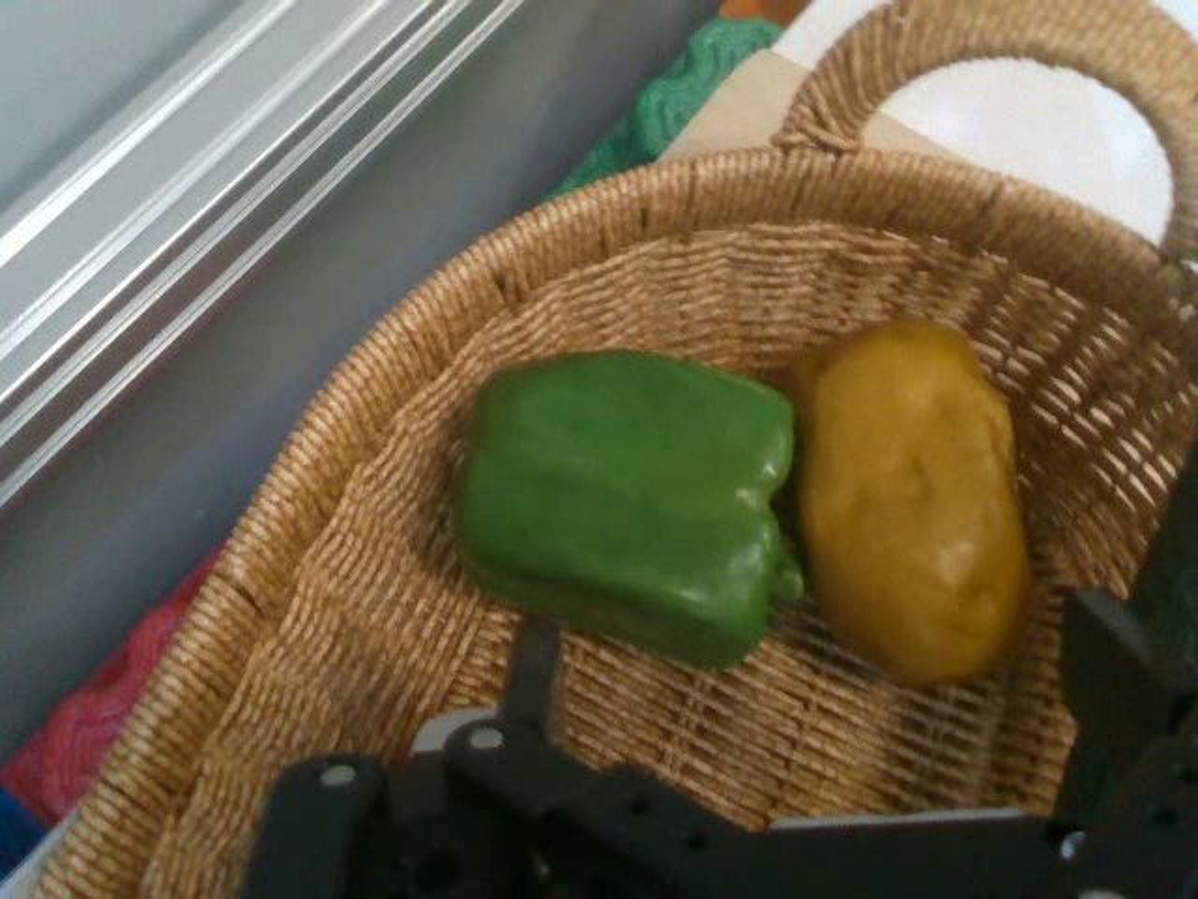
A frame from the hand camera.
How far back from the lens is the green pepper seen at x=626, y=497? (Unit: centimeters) Approximately 25.4cm
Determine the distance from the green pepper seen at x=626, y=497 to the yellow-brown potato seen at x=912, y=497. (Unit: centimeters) Approximately 6.8cm
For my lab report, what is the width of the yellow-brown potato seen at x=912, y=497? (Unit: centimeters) Approximately 5.2cm
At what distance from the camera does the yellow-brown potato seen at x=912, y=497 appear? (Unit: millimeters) Approximately 266mm
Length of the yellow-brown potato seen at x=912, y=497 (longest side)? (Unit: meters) Approximately 0.091m
